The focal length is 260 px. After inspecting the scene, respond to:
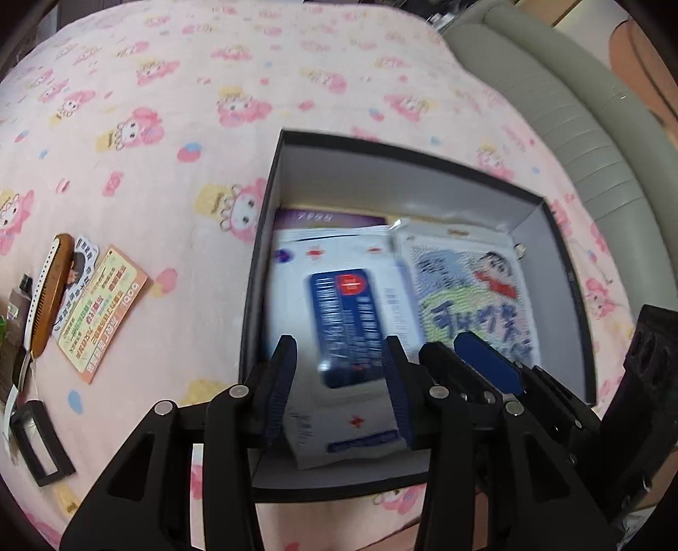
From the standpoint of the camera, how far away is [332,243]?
189mm

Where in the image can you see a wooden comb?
(53,296)

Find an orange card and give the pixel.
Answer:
(104, 311)

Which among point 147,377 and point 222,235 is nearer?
point 147,377

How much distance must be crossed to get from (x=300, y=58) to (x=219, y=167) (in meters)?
0.370

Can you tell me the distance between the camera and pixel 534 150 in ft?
1.456

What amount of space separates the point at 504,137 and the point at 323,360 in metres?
0.591

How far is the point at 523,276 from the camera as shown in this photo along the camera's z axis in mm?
249

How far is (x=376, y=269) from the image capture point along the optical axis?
18.3 centimetres

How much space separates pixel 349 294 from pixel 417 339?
0.055m

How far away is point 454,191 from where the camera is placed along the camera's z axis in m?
0.232

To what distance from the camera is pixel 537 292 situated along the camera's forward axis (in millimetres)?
237

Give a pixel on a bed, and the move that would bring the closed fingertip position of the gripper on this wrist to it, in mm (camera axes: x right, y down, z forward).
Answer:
(169,106), offset (-222, -260, 105)

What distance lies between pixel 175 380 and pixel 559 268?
0.375m

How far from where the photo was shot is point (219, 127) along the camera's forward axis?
0.840 feet

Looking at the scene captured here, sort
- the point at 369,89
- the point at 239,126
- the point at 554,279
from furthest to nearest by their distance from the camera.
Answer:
the point at 369,89, the point at 239,126, the point at 554,279

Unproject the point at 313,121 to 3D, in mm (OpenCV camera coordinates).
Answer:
(-34, -219, 320)

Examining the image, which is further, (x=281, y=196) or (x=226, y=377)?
(x=281, y=196)

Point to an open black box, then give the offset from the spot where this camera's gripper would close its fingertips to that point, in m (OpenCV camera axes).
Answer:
(406, 163), offset (0.060, -0.133, 0.075)

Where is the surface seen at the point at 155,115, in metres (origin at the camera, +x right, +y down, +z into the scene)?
(-0.232, -0.206, 0.223)

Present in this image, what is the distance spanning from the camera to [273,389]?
0.277 feet
